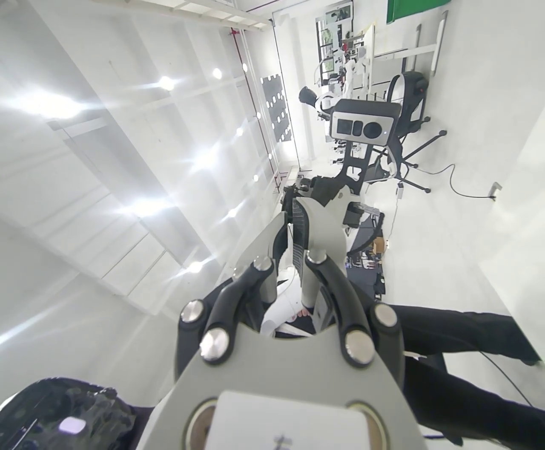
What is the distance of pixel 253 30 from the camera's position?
710.4 centimetres

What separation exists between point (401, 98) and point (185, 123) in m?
5.903

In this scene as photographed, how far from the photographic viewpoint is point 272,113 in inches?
315.31

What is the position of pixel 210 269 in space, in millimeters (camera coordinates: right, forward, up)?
(-2868, 6953, -2163)

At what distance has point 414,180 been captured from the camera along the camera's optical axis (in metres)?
2.683

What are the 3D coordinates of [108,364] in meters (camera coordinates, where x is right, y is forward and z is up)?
(-4.607, 4.830, -3.911)

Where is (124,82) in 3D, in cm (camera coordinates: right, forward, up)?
(-420.5, 485.9, 326.6)

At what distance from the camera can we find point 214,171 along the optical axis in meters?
6.508

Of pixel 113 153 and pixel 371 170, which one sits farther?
pixel 113 153

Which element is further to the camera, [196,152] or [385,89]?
[196,152]

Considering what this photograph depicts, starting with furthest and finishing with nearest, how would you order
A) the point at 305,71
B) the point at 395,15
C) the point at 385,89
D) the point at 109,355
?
1. the point at 305,71
2. the point at 109,355
3. the point at 385,89
4. the point at 395,15

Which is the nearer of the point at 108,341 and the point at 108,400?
the point at 108,400

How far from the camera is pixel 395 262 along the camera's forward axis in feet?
12.706

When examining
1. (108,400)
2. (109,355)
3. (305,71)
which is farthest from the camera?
(305,71)

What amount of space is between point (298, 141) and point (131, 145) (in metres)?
5.533

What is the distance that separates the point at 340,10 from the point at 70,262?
34.250 feet

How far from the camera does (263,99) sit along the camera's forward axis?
780.4 centimetres

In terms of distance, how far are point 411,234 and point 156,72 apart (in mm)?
7360

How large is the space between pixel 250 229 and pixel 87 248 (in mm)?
4605

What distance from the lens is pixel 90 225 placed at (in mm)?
4868

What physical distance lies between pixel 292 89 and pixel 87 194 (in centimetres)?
728.8

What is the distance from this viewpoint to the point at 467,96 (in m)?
1.485

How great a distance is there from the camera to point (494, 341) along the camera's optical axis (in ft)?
2.229
